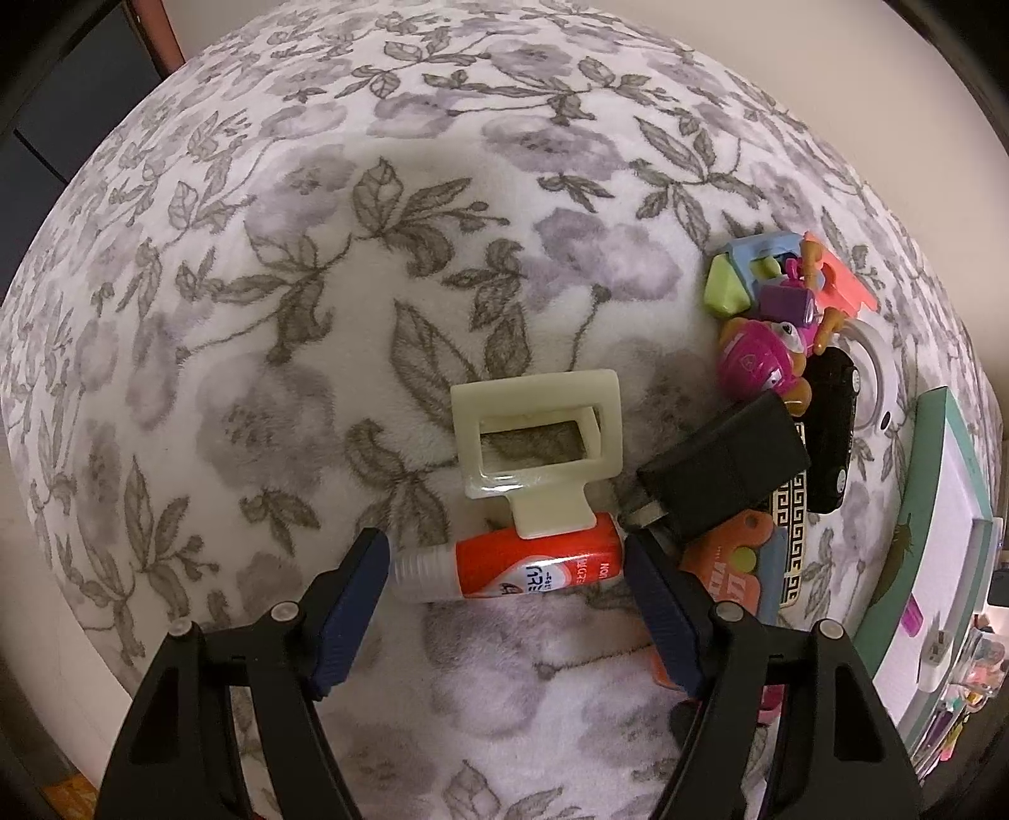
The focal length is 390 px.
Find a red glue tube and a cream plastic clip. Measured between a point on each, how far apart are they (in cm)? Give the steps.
Red glue tube: at (492, 565), depth ≈ 11.0 cm
Cream plastic clip: at (548, 502), depth ≈ 11.3 cm
Offset in the image plane ≈ 2.5 cm
Depth offset = 11.3 − 11.0 = 0.3 cm
Total distance = √(offset in the image plane² + depth offset²) = √(2.5² + 0.3²) = 2.5 cm
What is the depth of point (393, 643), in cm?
12.5
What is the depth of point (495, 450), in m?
0.137
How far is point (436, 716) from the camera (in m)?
0.121
